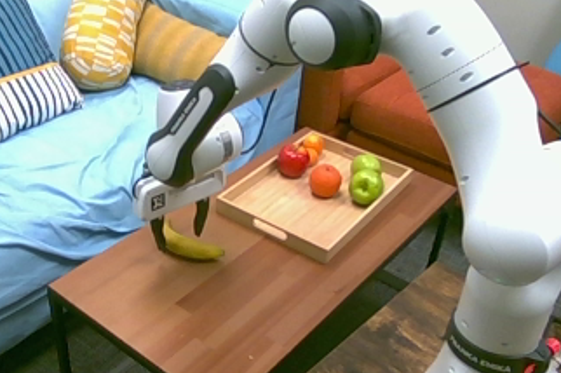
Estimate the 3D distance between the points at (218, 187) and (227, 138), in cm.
22.3
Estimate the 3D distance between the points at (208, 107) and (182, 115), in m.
0.056
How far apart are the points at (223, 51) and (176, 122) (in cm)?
13.8
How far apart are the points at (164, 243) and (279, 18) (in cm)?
57.4
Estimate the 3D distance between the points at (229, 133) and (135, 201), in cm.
24.0
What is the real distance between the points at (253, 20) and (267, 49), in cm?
4.5
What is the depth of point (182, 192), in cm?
132.8
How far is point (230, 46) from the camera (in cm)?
101.0
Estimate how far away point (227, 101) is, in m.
1.022
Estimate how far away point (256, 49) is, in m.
0.979
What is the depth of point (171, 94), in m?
1.199
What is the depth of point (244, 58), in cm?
99.4
